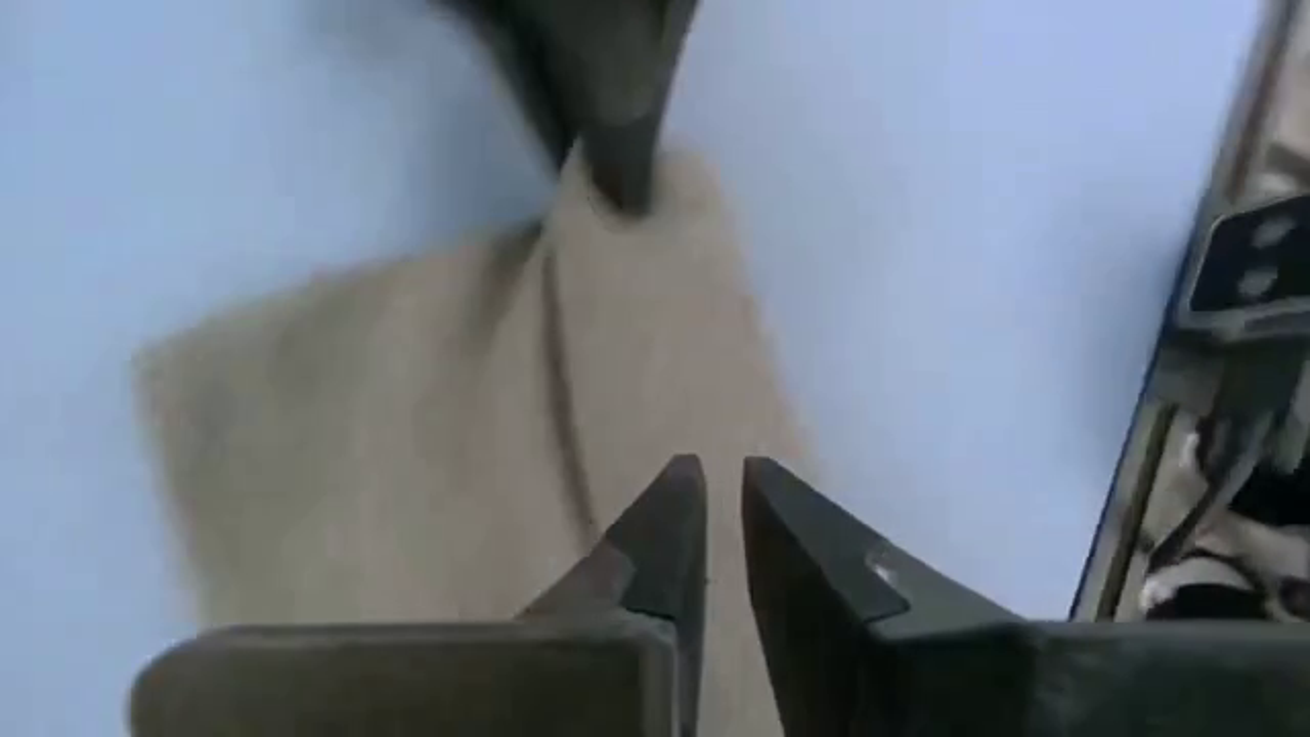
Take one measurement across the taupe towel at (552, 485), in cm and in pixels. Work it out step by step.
Real span ~ 17.4 cm
Opposite edges: (198, 599), (787, 411)
Span in the image = sqrt((787 - 198)**2 + (599 - 411)**2) = 618 px
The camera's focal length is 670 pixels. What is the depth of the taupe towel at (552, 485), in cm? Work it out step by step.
Distance = focal length * real span / span in the image = 670 * 17.4 / 618 = 18.9 cm
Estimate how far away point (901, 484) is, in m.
0.22
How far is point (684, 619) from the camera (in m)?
0.06
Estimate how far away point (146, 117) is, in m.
0.19
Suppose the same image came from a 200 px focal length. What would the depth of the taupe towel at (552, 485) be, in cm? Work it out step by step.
Distance = focal length * real span / span in the image = 200 * 17.4 / 618 = 5.6 cm
